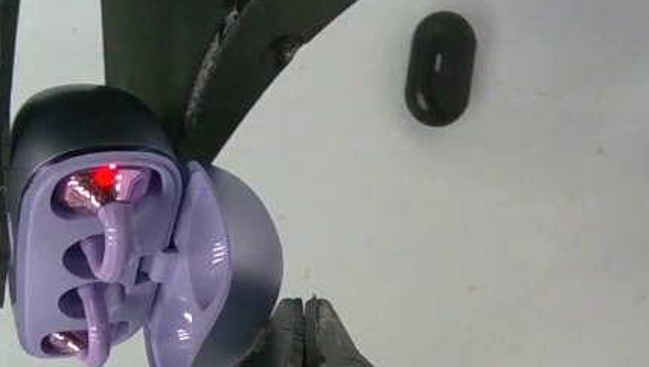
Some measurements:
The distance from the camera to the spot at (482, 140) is 41.3cm.
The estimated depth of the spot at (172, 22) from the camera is 11.7cm.
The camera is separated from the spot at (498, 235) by 41.5cm.
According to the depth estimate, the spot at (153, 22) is 12.5cm from the camera.
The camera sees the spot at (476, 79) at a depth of 41.3cm.
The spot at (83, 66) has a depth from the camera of 35.1cm.
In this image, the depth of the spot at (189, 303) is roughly 12.1cm.
